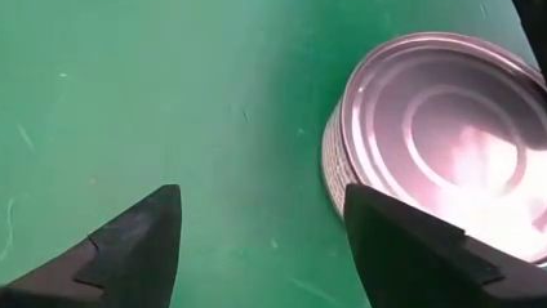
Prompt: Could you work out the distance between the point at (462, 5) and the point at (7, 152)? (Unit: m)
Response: Somewhere around 0.227 m.

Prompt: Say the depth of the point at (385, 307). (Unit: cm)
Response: Approximately 9.0 cm.

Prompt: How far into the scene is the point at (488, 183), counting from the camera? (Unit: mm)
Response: 141 mm, roughly.

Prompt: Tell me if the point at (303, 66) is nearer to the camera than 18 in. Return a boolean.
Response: true

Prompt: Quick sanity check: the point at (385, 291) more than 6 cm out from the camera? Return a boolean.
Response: true

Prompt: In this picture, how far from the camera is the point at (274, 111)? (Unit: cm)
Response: I'd estimate 17.9 cm.

